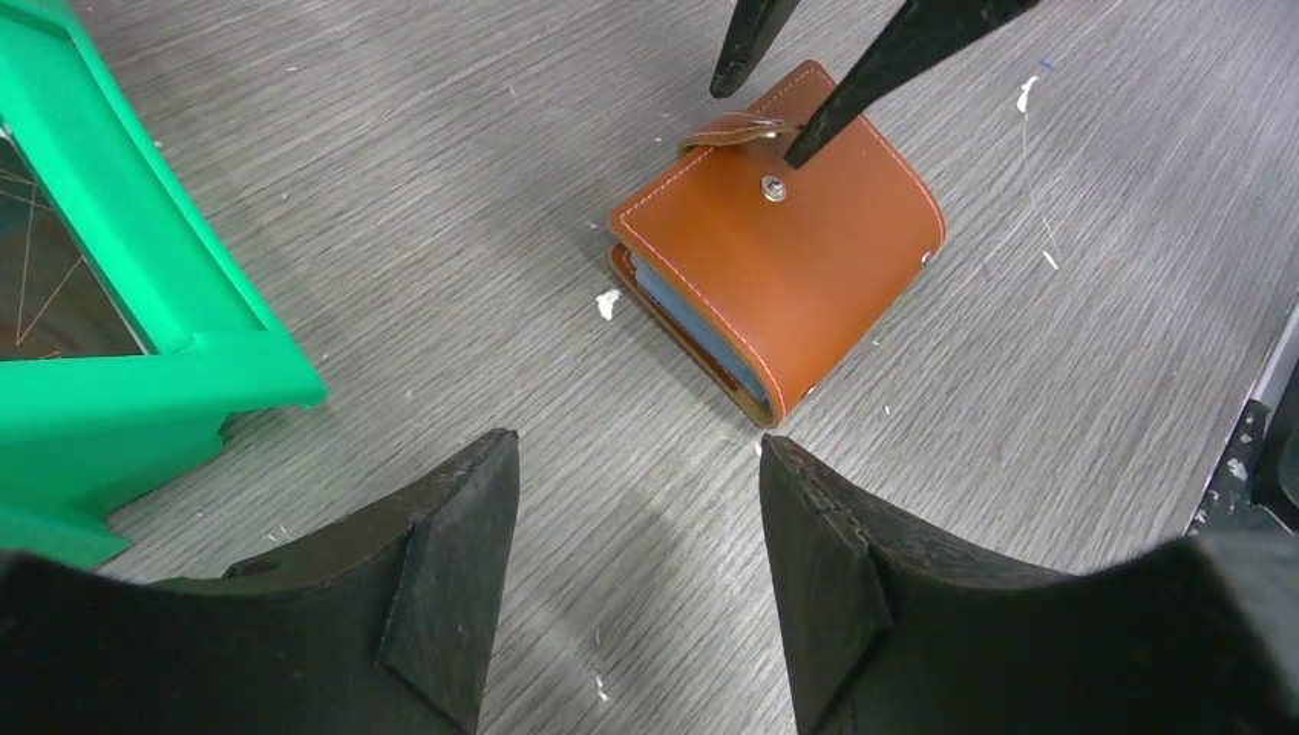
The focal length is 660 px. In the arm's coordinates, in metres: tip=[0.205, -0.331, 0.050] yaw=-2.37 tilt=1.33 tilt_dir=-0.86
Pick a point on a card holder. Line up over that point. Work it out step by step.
Card holder: at (782, 261)
Going straight down, the gripper lands at: (605, 491)
Offset right in the picture ≈ 0.046 m
Offset up in the picture ≈ 0.066 m
Picture right, in the arm's axes = (cos(yaw), sin(yaw)) = (cos(-2.37), sin(-2.37)) = (-0.717, -0.697)
Picture up, in the arm's axes = (-sin(yaw), cos(yaw)) = (0.697, -0.717)
Move = offset right × picture right + offset up × picture up = 0.046 × (-0.717, -0.697) + 0.066 × (0.697, -0.717) = (0.013, -0.079) m
Target = tip + move = (0.205, -0.331) + (0.013, -0.079) = (0.218, -0.410) m
Distance to move = √(0.013² + (-0.079)²) = 0.080 m
Lined up already (within 0.02 m)? 0.080 ≥ 0.02, so no
